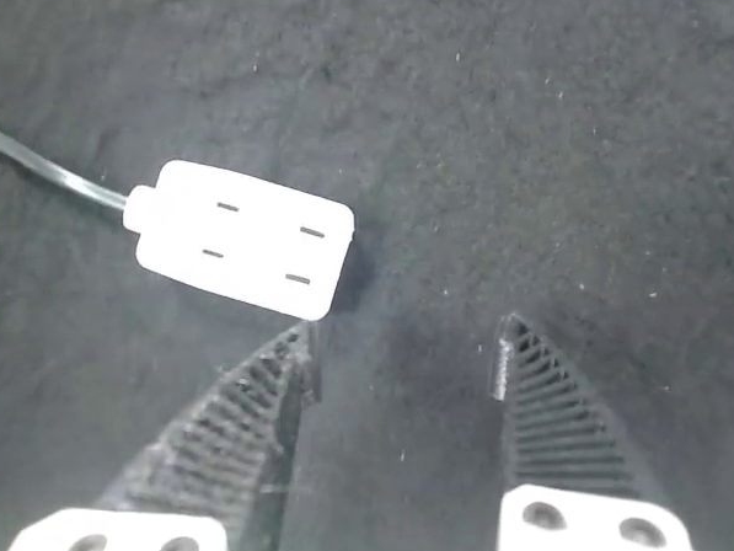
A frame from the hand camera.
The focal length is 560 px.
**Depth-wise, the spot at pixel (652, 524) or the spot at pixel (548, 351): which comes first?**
The spot at pixel (652, 524) is the nearer one.

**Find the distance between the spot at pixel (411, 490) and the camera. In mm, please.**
Somewhere near 152 millimeters.

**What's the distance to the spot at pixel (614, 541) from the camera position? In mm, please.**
About 72 millimeters from the camera.

